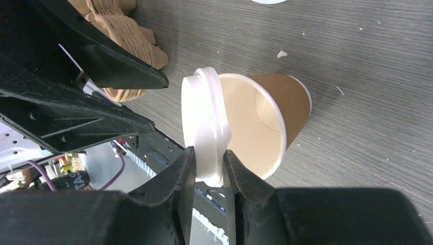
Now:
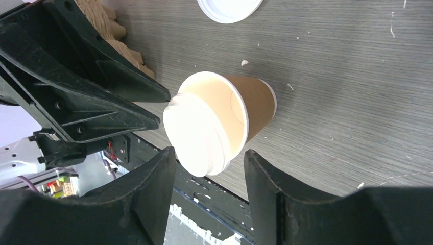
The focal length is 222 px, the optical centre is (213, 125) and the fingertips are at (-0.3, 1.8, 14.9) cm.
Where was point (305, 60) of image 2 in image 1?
[366, 59]
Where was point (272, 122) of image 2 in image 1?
[309, 129]
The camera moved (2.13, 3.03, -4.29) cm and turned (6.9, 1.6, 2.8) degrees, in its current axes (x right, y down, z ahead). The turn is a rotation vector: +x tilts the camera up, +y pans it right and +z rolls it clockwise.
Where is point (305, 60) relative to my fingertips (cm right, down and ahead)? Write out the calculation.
Same point in image 1: (366, 59)
Lens distortion: small
Without the rotation = (366, 59) rotated by (-6.9, -1.6, -2.8) degrees = (350, 81)
Parallax in x = 350 − 305 = 45 px
Pixels from centre = 350 − 213 = 137 px
Depth = (focal length × move right − pixels from centre × move ahead) ÷ parallax = (222 × 2.13 − 137 × (-4.29)) ÷ 45 = (472.86 − (-587.73)) ÷ 45 = 1060.59 ÷ 45 = 23.6 cm
Right of the camera = (x − centre x) × depth ÷ focal length = (305 − 213) × 23.6 ÷ 222 = 9.8 cm
Down from the camera = (y − centre y) × depth ÷ focal length = (60 − 125) × 23.6 ÷ 222 = -6.9 cm
Offset = (right, down, depth) − fingertips = (9.8, -6.9, 23.6) − (-0.3, 1.8, 14.9) = (10.1, -8.7, 8.7) cm
Is that point where the fingertips would close? no
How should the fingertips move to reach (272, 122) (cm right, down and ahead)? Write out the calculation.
Same point in image 1: (309, 129)
Lens distortion: small
Without the rotation = (309, 129) rotated by (-6.9, -1.6, -2.8) degrees = (303, 151)
Parallax in x = 303 − 272 = 31 px
Pixels from centre = 303 − 213 = 90 px
Depth = (focal length × move right − pixels from centre × move ahead) ÷ parallax = (222 × 2.13 − 90 × (-4.29)) ÷ 31 = (472.86 − (-386.1)) ÷ 31 = 858.96 ÷ 31 = 27.7 cm
Right of the camera = (x − centre x) × depth ÷ focal length = (272 − 213) × 27.7 ÷ 222 = 7.4 cm
Down from the camera = (y − centre y) × depth ÷ focal length = (122 − 125) × 27.7 ÷ 222 = -0.4 cm
Offset = (right, down, depth) − fingertips = (7.4, -0.4, 27.7) − (-0.3, 1.8, 14.9) = (7.7, -2.2, 12.8) cm
Is that point where the fingertips would close? no
